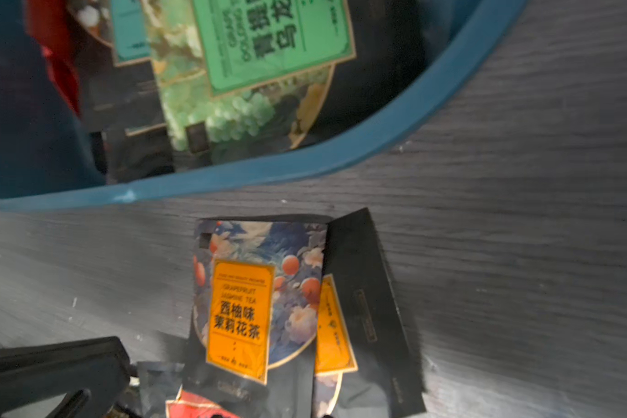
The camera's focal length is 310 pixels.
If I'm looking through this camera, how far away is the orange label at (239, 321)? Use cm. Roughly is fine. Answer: About 14 cm.
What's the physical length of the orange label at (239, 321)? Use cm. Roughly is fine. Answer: About 5 cm.
